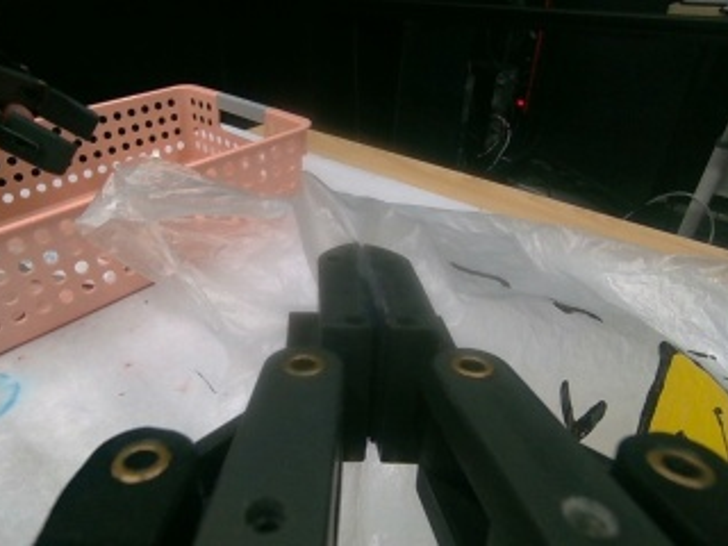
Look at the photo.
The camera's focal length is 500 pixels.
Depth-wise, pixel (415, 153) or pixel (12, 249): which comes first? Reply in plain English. Pixel (12, 249), it seems.
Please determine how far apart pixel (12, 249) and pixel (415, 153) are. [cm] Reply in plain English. About 144 cm apart.
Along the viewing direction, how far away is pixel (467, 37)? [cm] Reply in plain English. It's roughly 157 cm from the lens.
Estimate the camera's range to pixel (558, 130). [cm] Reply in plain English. Estimated at 188 cm.
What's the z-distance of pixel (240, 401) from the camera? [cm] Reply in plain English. 26 cm from the camera.
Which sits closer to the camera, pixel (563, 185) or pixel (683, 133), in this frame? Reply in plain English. pixel (683, 133)
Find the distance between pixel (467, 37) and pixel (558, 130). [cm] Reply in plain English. Roughly 54 cm in a straight line.
